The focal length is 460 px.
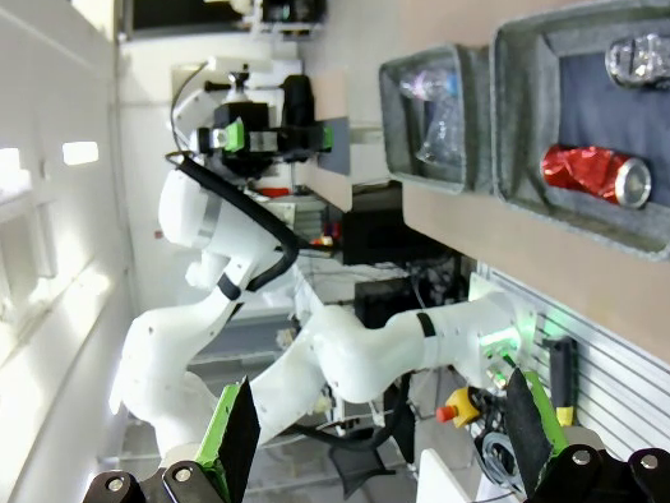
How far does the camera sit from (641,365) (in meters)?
0.547

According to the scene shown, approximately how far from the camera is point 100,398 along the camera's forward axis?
357.6 cm

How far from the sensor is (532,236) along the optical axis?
0.592 meters

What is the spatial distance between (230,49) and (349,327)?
5.318 m

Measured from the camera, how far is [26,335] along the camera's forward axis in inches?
94.39

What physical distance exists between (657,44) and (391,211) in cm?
158.9

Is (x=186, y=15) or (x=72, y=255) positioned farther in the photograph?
(x=186, y=15)

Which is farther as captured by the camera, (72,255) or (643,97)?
(72,255)

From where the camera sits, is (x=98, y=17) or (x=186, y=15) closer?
(x=98, y=17)

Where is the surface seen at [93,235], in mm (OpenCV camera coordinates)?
(-2328, -163, 4082)

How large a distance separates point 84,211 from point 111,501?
441.7cm

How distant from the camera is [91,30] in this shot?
408.8 centimetres

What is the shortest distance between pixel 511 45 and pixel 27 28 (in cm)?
342.8

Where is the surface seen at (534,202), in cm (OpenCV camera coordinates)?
(24.2, -6.1, 53.0)

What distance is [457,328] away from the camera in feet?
2.779

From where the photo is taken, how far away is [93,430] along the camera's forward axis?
10.580 feet

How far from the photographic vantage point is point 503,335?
85.5 centimetres
